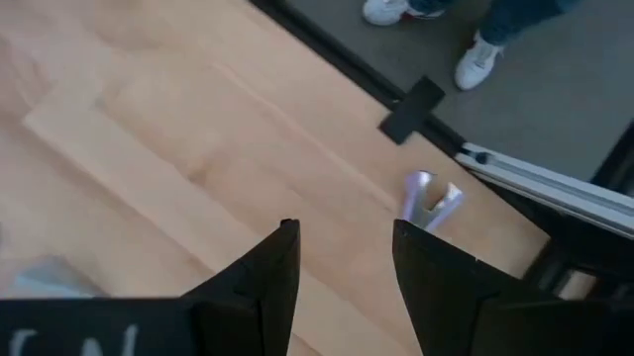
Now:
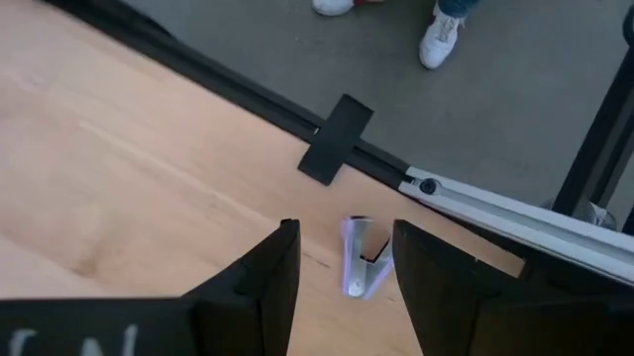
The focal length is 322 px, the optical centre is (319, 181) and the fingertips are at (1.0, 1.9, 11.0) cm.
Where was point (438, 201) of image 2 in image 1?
[488, 168]
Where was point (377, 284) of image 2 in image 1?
[431, 229]
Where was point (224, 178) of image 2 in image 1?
[318, 126]
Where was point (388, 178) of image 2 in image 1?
[448, 148]
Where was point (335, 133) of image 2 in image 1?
[412, 106]
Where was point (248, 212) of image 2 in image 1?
[332, 155]
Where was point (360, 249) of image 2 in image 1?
[420, 198]
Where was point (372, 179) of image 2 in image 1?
[435, 146]
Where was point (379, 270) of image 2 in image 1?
[433, 218]
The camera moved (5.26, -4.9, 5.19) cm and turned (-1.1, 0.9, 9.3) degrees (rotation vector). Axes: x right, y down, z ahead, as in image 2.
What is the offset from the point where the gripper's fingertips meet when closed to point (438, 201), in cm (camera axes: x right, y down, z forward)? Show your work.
In image 1: (488, 168)
Lens distortion: small
Corrected for the turn = (488, 168) rotated by (1.1, -0.9, -9.3) degrees = (477, 135)
Shift in y = 135 - 201 = -66 px
Pixels from centre = 135 - 181 = -46 px
Depth = (focal length × move down - pixels from centre × move ahead) / shift = (322 × (-4.9) - (-46) × 5.19) / (-66) = (-1577.8 - (-238.74)) / (-66) = -1339.06 / (-66) = 20.3 cm
Right of the camera = (x - centre x) × depth / focal length = (438 - 319) × 20.3 / 322 = 7.5 cm
Down from the camera = (y - centre y) × depth / focal length = (201 - 181) × 20.3 / 322 = 1.3 cm
Offset = (right, down, depth) - fingertips = (7.5, 1.3, 20.3) - (1.0, 1.9, 11.0) = (6.5, -0.6, 9.3) cm
Is that point where the fingertips would close? no
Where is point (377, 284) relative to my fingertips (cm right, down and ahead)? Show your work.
In image 1: (431, 229)
Lens distortion: small
Corrected for the turn = (431, 229) rotated by (1.1, -0.9, -9.3) degrees = (431, 204)
Shift in y = 204 - 284 = -80 px
Pixels from centre = 204 - 181 = 23 px
Depth = (focal length × move down - pixels from centre × move ahead) / shift = (322 × (-4.9) - 23 × 5.19) / (-80) = (-1577.8 - 119.37) / (-80) = -1697.17 / (-80) = 21.2 cm
Right of the camera = (x - centre x) × depth / focal length = (377 - 319) × 21.2 / 322 = 3.8 cm
Down from the camera = (y - centre y) × depth / focal length = (284 - 181) × 21.2 / 322 = 6.8 cm
Offset = (right, down, depth) - fingertips = (3.8, 6.8, 21.2) - (1.0, 1.9, 11.0) = (2.8, 4.9, 10.2) cm
Is that point where the fingertips would close? no
